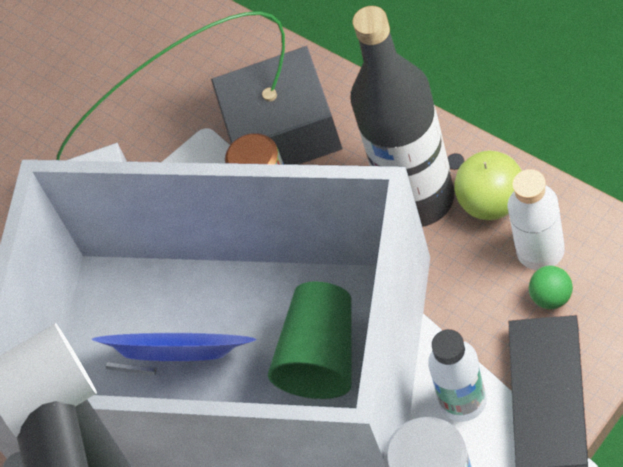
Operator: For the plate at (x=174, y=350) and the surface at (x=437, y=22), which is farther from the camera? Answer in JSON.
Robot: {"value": "surface at (x=437, y=22)"}
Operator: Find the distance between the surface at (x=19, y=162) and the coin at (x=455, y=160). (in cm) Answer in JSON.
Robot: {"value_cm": 48}
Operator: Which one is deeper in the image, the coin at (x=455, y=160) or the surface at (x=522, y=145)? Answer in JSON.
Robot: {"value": "surface at (x=522, y=145)"}
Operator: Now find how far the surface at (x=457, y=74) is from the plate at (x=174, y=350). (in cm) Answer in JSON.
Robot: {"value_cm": 141}
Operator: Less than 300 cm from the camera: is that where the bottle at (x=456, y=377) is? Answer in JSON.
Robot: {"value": true}
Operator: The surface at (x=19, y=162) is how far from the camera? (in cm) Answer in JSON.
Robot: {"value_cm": 200}
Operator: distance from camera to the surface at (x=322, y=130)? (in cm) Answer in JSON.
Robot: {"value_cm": 189}
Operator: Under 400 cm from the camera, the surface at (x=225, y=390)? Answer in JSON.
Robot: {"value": true}
